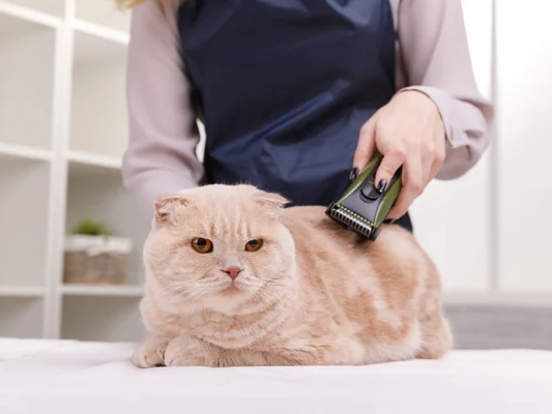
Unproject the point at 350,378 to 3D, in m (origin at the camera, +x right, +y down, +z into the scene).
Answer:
(0.07, 0.15, 0.71)

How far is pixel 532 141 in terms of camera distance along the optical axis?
235cm

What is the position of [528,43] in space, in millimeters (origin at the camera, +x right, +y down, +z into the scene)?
(754, -487, 2359)

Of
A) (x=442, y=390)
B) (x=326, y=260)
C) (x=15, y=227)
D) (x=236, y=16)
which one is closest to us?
(x=442, y=390)

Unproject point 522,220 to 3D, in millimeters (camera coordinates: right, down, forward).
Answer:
(730, 41, 2342)

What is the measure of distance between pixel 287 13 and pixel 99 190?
1.49 m

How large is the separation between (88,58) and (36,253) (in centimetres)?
69

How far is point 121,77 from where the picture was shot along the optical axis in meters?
2.54

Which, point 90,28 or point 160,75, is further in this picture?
point 90,28

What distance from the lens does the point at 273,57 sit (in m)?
1.19

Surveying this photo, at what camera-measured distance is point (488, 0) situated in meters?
2.39

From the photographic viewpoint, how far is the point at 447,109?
3.34 ft

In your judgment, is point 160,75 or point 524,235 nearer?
point 160,75

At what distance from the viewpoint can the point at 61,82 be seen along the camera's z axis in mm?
2200

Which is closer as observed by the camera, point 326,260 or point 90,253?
point 326,260

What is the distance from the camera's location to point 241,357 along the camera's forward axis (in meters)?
0.84

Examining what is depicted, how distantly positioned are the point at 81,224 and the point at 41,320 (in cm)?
36

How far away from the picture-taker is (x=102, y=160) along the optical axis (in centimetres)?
232

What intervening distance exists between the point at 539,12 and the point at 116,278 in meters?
1.48

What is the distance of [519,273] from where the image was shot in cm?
235

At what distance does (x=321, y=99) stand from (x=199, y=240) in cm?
44

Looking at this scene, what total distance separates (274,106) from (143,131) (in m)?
0.22

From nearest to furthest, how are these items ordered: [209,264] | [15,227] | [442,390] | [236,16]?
[442,390], [209,264], [236,16], [15,227]
